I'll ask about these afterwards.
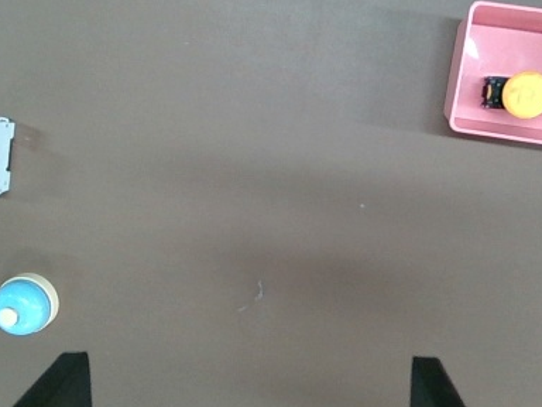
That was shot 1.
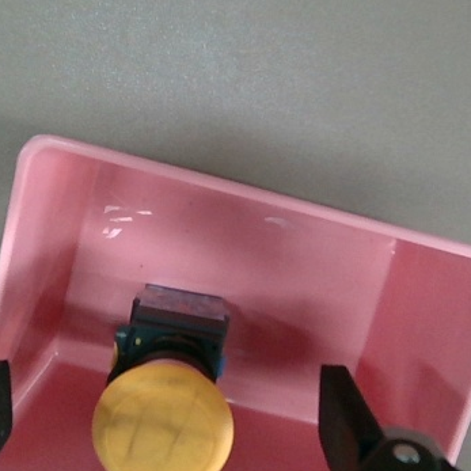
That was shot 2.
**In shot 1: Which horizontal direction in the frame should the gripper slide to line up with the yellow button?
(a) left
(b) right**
b

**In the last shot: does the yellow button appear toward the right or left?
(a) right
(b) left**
b

